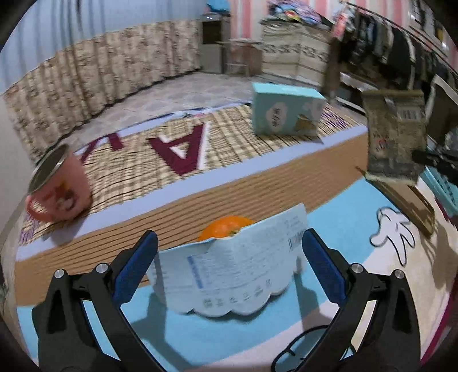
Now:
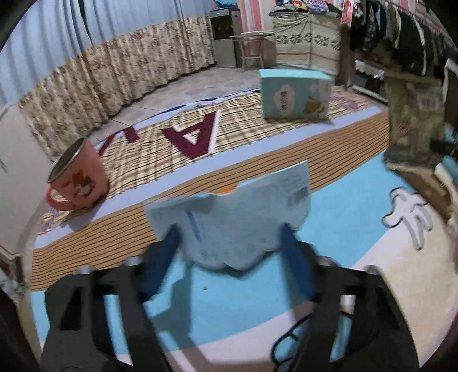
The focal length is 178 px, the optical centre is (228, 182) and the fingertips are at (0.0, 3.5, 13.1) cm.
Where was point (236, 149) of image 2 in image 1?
[227, 167]
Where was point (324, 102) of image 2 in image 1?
[315, 121]
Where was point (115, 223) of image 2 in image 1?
[100, 242]
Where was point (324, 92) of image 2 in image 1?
[317, 111]
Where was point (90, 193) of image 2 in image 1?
[72, 207]
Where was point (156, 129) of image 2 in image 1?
[142, 138]
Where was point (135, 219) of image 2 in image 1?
[121, 239]
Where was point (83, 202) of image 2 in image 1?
[65, 216]
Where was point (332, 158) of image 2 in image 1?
[323, 178]
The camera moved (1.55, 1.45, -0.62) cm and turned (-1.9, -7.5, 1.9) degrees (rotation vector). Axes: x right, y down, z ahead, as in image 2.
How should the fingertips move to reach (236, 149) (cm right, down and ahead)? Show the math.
Match in image 1: (227, 167)
Lens distortion: small
Without the rotation = (227, 167) rotated by (1.9, 7.5, -1.9) degrees = (250, 161)
Disparity in x = 250 − 236 = 14 px
Pixels from centre = 250 − 228 = 22 px
Depth = (focal length × move right − pixels from centre × move ahead) ÷ disparity = (178 × 1.55 − 22 × (-0.62)) ÷ 14 = (275.9 − (-13.64)) ÷ 14 = 289.54 ÷ 14 = 20.7 cm
Right of the camera = (x − centre x) × depth ÷ focal length = (236 − 228) × 20.7 ÷ 178 = 0.9 cm
Down from the camera = (y − centre y) × depth ÷ focal length = (149 − 182) × 20.7 ÷ 178 = -3.8 cm
From the fingertips = (right, down, depth) − fingertips = (0.9, -3.8, 20.7) − (0.0, 3.5, 13.1) = (0.9, -7.3, 7.6) cm
Between the fingers? no
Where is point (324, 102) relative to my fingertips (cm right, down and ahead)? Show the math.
Match in image 1: (315, 121)
Lens distortion: too large to triangulate
Estimated depth ≈ 22.3 cm
Right of the camera ≈ 14.6 cm
Down from the camera ≈ -12.2 cm
From the fingertips = (right, down, depth) − fingertips = (14.6, -12.2, 22.3) − (0.0, 3.5, 13.1) = (14.6, -15.7, 9.2) cm
Between the fingers? no
